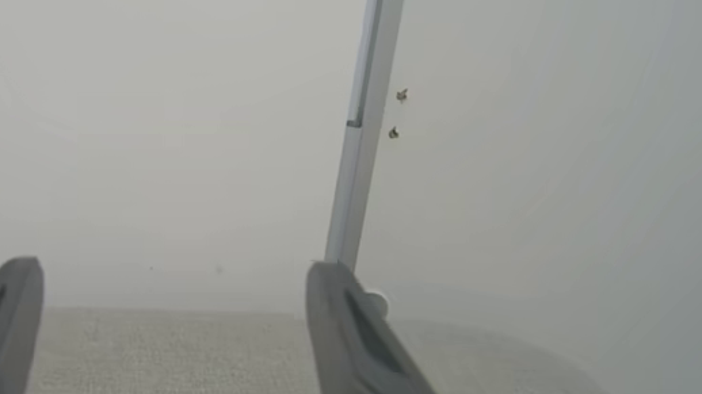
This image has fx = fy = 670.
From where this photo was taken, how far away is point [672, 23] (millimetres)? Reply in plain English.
The depth of point [672, 23] is 759 mm.
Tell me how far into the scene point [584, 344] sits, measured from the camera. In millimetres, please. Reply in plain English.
Along the camera's viewing axis, point [584, 344] is 885 mm out.
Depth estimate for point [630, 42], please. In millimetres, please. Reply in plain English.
From the look of it, point [630, 42] is 749 mm from the camera.
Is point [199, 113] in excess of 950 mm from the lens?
Nope
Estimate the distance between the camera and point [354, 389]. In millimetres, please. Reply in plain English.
Point [354, 389] appears at a camera distance of 82 mm.
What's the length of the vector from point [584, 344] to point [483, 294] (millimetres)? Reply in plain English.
In the real scene, point [584, 344] and point [483, 294] are separated by 158 mm, point to point.
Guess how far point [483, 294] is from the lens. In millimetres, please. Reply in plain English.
Point [483, 294] has a depth from the camera of 807 mm.
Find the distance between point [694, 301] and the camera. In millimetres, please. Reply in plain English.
From where the picture was taken, point [694, 301] is about 915 mm away.
